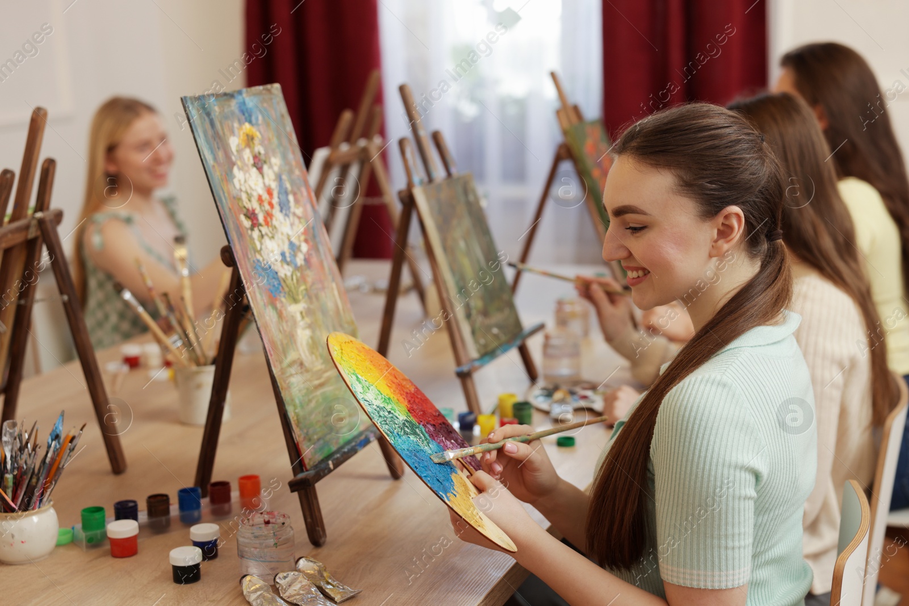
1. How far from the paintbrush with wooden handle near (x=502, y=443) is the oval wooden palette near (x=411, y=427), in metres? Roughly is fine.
roughly 0.12 m
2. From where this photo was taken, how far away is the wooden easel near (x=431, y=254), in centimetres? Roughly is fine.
roughly 219 cm
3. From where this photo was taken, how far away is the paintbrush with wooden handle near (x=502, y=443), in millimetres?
roughly 1560 mm
